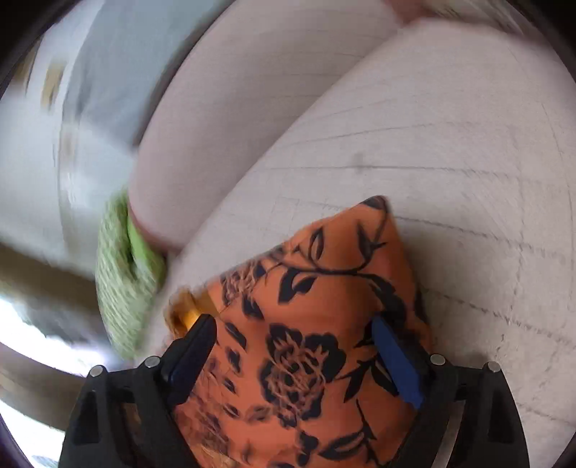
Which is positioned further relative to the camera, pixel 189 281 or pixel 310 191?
pixel 189 281

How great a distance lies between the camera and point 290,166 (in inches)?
9.71

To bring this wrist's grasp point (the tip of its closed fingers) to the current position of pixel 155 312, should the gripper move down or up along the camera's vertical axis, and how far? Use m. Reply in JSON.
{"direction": "down", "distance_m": 0.132}

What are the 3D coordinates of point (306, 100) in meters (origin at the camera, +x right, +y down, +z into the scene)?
(0.023, -0.211, 0.254)

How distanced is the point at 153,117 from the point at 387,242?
1.588 ft

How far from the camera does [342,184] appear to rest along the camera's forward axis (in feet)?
0.558

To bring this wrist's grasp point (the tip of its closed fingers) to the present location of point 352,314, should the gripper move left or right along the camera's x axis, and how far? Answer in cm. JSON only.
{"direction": "right", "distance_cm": 2.9}

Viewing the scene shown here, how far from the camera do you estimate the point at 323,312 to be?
0.108 meters

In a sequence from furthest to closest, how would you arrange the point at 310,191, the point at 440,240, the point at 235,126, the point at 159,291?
the point at 159,291
the point at 235,126
the point at 310,191
the point at 440,240

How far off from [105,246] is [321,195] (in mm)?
639

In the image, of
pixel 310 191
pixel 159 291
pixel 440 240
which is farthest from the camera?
pixel 159 291

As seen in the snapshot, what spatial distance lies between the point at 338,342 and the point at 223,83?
0.339 metres

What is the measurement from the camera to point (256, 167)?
0.319m

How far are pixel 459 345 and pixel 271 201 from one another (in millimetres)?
226

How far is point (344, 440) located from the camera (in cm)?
7.7

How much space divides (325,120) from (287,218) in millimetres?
128

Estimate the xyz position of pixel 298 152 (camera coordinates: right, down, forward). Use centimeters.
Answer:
(1.0, -11.8, 24.3)

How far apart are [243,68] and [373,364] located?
348 millimetres

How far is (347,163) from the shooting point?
174 millimetres

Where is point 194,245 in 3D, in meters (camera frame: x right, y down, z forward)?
(-0.201, -0.017, 0.437)

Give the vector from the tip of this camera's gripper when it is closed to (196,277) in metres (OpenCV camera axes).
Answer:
(-0.165, 0.006, 0.235)

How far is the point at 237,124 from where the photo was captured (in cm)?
28.2

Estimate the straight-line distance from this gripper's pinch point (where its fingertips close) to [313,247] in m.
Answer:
0.043

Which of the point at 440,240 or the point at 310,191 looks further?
the point at 310,191

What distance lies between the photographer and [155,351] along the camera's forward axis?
460mm

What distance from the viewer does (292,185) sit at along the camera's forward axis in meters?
0.228

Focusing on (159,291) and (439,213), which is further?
(159,291)
